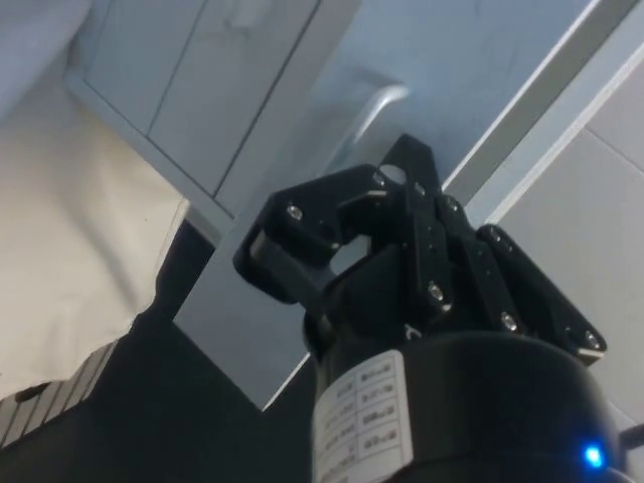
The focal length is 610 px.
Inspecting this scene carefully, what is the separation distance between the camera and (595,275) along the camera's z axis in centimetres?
114.8

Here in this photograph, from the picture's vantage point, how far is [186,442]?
3.736 ft

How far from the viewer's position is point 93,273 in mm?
792

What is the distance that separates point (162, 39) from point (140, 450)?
0.85 m

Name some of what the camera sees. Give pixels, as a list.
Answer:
- handle (367, 107)

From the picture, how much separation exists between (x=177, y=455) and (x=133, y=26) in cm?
85.9

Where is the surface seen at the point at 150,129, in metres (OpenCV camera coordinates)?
(-0.137, -0.098, 0.487)

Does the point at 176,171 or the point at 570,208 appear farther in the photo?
the point at 570,208

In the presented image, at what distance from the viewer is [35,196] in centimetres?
59.5

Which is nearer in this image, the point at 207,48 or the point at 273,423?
the point at 207,48

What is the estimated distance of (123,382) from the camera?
1.14m

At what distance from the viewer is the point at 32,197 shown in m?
0.59

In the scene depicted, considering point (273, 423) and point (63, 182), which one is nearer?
point (63, 182)

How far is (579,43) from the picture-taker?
322 millimetres

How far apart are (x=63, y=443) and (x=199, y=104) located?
2.747 feet

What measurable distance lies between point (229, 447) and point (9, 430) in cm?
38.2

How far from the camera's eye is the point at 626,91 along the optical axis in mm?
1037

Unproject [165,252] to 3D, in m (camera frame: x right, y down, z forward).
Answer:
(-0.237, -0.001, 0.919)
